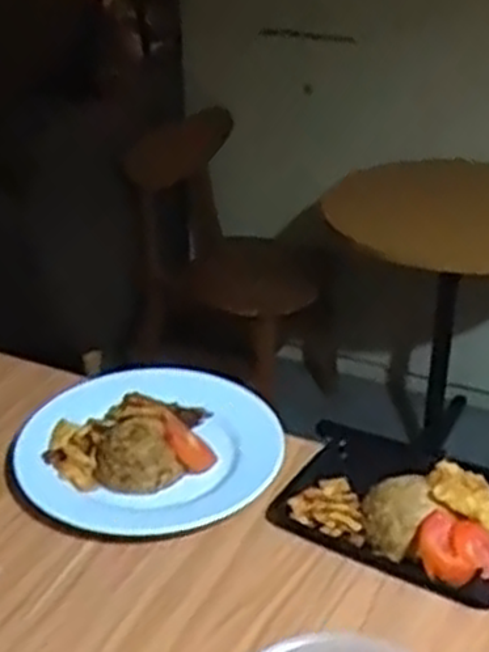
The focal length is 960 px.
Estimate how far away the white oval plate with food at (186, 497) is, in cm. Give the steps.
Opposite edges: (8, 456), (286, 456)
Physical size ≈ 26.7 cm
Apparent size = 286 - 8 = 278 px
Distance from the camera = focal length · physical size / apparent size = 960 · 26.7 / 278 = 92.2 cm
